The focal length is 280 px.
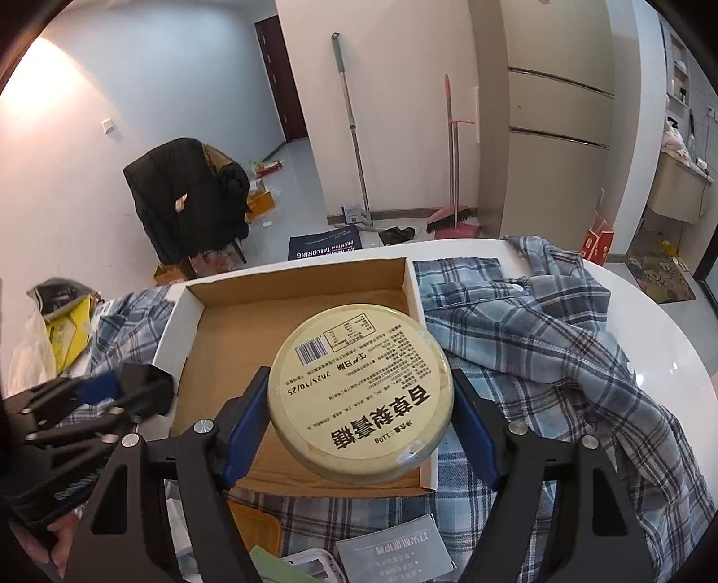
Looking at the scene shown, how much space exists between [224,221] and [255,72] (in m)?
3.050

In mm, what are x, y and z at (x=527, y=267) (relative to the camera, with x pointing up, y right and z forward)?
(36, 192, 269)

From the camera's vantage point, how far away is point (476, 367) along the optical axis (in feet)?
0.685

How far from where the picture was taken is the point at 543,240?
0.273 meters

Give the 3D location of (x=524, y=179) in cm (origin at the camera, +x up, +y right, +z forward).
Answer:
(49.4, 68.2, 90.3)

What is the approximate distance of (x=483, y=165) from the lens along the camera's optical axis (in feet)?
3.983

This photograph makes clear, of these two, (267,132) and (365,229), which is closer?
(365,229)

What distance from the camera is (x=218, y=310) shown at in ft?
0.920

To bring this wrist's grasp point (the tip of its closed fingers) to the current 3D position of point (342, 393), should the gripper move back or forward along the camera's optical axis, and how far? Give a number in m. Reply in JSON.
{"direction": "back", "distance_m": 0.040}

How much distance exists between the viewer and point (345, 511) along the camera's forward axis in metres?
0.150

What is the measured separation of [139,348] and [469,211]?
1.668 meters

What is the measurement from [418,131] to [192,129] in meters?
2.000

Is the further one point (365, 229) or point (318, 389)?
point (365, 229)

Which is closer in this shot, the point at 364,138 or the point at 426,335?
the point at 426,335

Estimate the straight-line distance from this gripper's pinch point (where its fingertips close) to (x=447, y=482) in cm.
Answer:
10.9

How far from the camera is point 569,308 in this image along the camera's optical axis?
201mm

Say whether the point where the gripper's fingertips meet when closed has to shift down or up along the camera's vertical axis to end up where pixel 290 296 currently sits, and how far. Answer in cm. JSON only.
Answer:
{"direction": "up", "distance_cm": 3.9}

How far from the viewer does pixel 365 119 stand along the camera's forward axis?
1.212 meters

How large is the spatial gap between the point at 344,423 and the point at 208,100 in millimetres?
3104

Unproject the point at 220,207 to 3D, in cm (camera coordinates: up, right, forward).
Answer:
(45.7, -68.4, 119.4)

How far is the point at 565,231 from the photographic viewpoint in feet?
3.375

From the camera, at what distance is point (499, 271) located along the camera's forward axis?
10.65 inches

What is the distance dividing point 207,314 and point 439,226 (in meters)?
1.366

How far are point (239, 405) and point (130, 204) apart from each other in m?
2.064

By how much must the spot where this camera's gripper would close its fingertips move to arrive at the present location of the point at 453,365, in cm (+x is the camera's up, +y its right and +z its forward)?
(-1.8, 7.8, 8.4)

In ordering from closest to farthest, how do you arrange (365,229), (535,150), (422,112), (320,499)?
(320,499), (535,150), (422,112), (365,229)

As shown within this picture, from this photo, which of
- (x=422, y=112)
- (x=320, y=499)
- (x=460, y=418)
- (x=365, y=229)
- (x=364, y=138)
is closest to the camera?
(x=460, y=418)
